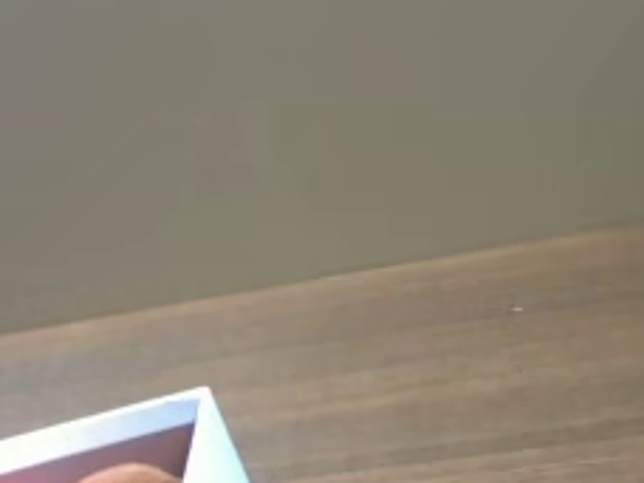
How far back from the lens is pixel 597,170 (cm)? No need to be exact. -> 59
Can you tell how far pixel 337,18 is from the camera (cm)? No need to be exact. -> 59
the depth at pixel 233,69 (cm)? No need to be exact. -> 62
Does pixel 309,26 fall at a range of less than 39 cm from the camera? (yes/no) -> No
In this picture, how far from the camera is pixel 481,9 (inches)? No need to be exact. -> 22
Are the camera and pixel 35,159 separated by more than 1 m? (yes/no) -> No
